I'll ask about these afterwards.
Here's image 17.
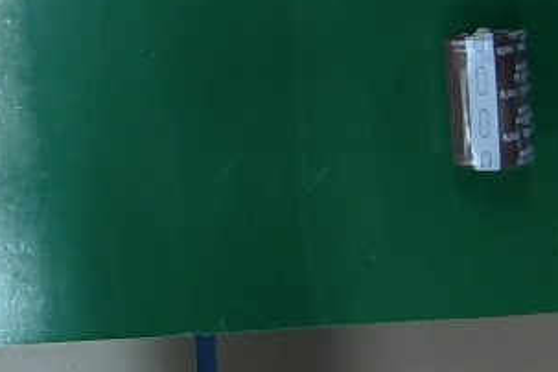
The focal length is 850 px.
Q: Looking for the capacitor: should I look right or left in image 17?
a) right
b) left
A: a) right
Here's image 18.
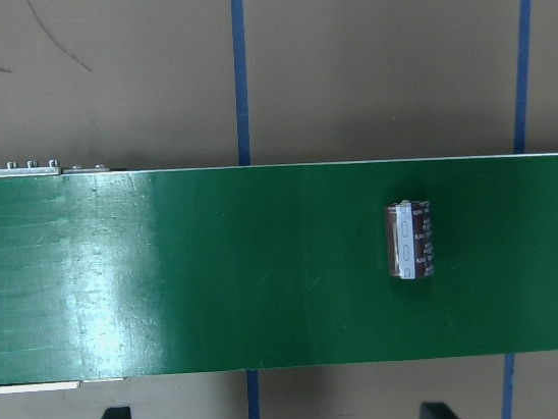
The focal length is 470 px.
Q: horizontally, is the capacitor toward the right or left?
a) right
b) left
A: a) right
